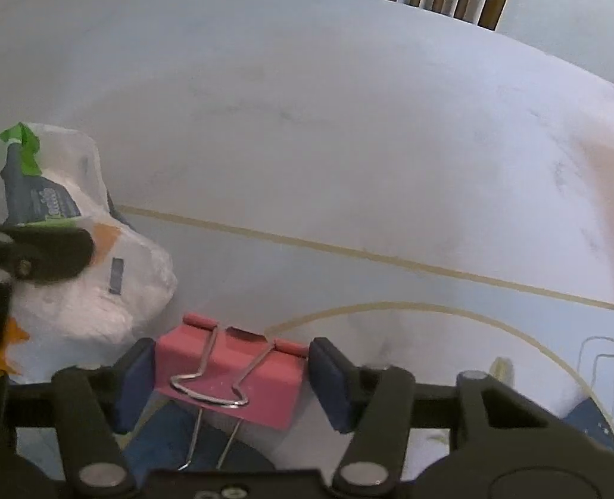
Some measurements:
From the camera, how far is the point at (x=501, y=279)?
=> 8.4 in
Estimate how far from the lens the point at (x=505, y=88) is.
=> 12.6 in
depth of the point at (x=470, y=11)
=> 34.4 in
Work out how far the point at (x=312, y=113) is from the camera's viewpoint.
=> 10.4 in
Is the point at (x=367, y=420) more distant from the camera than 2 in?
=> yes
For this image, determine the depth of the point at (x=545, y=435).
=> 2.6 in
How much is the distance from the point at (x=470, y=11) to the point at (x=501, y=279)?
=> 35.8 in
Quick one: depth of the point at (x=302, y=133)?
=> 10.0 in
